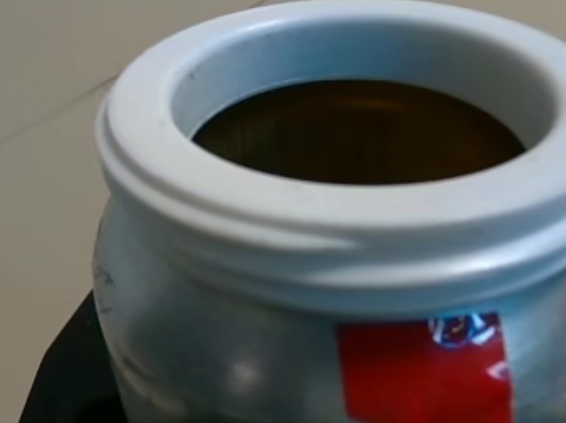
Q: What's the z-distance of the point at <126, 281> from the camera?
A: Measured from the camera, the point at <126, 281> is 7.1 centimetres away.
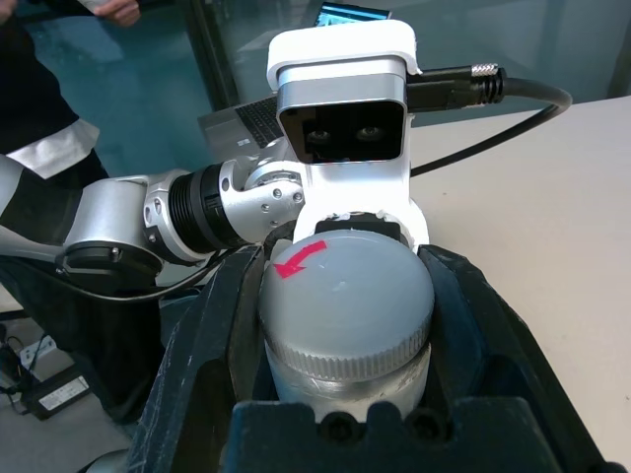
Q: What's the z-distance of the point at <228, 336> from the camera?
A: Measured from the camera, the point at <228, 336> is 8.3 centimetres away.
